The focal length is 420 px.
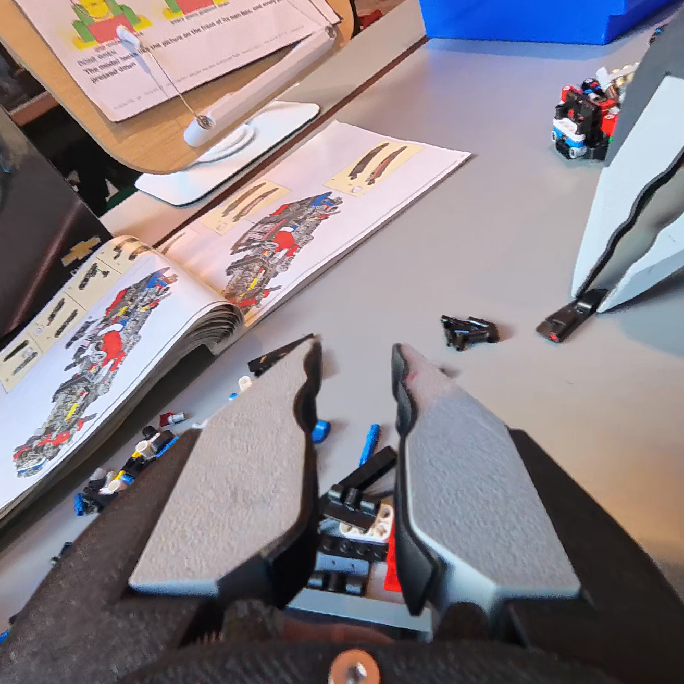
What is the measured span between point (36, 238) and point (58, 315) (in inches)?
3.86

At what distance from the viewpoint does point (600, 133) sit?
303 mm

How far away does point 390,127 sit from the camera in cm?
46.6

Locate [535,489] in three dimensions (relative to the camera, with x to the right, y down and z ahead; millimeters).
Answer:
(37, 28, 75)

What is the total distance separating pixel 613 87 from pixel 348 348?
0.268m

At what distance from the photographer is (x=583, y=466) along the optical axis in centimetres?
17.2

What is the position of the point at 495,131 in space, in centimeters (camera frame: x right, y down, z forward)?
(14.0, -18.3, 39.0)

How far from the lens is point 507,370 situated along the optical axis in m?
0.218

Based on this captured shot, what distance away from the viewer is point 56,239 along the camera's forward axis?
430 mm

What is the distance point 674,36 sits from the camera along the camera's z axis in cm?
19.4

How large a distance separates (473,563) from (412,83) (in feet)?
1.899

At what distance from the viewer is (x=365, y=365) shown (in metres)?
0.252

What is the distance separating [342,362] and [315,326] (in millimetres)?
42

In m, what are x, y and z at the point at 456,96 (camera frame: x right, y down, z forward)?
(0.124, -0.253, 0.466)

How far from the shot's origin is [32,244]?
418 millimetres

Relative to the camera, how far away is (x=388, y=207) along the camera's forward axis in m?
0.358
